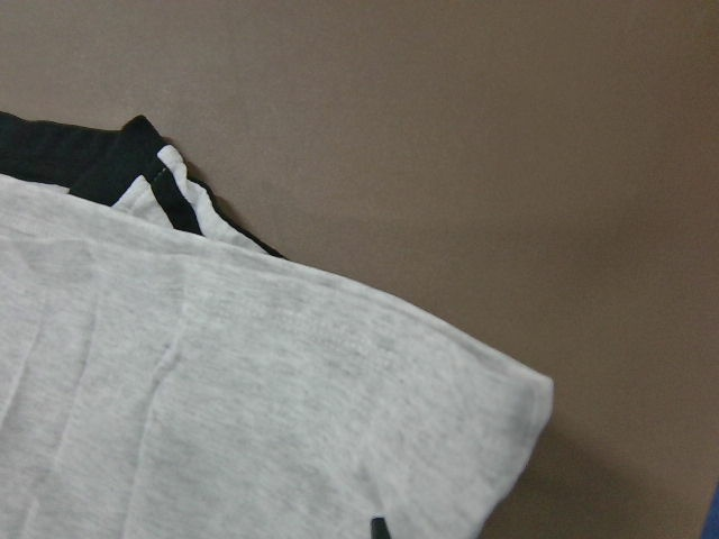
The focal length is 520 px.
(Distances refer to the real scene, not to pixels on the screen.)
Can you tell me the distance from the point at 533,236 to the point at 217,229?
12.4 cm

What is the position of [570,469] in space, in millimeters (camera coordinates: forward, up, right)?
(178, -69, 72)

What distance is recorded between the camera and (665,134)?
19.2 centimetres

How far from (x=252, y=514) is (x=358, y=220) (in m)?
0.116

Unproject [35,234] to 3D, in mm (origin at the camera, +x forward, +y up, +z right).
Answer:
(230, 15, -145)

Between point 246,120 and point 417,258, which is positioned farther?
point 246,120

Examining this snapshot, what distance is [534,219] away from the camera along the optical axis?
0.194 meters

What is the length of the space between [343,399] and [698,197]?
14.6 cm

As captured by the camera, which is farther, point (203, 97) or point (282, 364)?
point (203, 97)

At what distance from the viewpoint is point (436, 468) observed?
159mm

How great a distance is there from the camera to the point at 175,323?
20.7 cm

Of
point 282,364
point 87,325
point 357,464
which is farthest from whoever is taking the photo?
point 87,325

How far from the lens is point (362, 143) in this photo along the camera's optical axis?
21.2 cm

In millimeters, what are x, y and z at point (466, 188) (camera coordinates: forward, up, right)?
(201, 31, 41)

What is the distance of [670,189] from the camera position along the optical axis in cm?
18.8

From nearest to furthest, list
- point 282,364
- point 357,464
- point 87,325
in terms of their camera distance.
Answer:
point 357,464 < point 282,364 < point 87,325

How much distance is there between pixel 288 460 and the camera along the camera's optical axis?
186mm

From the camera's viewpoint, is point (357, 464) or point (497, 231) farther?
point (497, 231)

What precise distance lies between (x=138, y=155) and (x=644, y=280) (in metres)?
0.209

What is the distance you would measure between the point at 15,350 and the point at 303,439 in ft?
0.447

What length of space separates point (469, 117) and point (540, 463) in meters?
0.131

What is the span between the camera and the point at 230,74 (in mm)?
228

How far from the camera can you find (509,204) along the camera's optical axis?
0.645 ft
